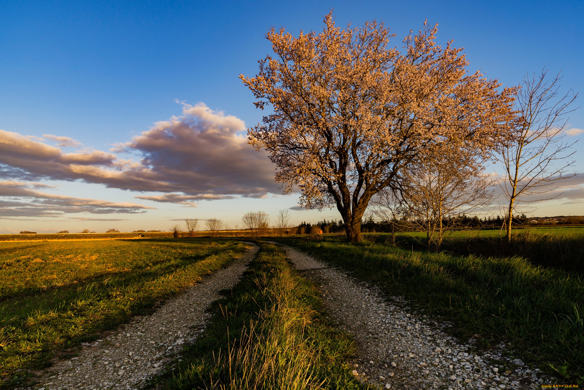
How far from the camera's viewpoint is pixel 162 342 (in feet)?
19.9

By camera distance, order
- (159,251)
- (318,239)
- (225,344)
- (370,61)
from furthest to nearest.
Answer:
(318,239), (159,251), (370,61), (225,344)

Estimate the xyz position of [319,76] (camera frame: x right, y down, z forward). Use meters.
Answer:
(2.22, -9.46, 18.97)

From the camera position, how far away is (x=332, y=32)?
19.1 metres

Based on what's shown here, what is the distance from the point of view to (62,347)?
5.76 m

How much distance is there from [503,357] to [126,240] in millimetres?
52751

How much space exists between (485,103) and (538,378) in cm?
1894

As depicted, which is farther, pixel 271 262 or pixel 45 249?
pixel 45 249

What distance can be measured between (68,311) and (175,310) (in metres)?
3.06

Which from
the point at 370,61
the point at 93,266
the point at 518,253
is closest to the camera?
the point at 518,253

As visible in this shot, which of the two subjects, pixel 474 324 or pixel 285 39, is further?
pixel 285 39

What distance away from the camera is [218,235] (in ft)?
211

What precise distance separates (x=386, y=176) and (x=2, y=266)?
27916mm

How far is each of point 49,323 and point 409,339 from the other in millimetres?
9654

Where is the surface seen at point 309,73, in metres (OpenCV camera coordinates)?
(1.39, -9.63, 18.75)

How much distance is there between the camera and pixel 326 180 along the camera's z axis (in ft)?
62.3

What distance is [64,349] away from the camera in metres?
5.73

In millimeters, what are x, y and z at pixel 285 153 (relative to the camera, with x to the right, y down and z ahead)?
(-549, -3511, 20281)

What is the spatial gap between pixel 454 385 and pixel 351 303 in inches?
164

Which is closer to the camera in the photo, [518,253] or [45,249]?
[518,253]

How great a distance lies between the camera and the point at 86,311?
24.3ft

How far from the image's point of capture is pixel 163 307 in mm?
8625

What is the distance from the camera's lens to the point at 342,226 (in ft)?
153
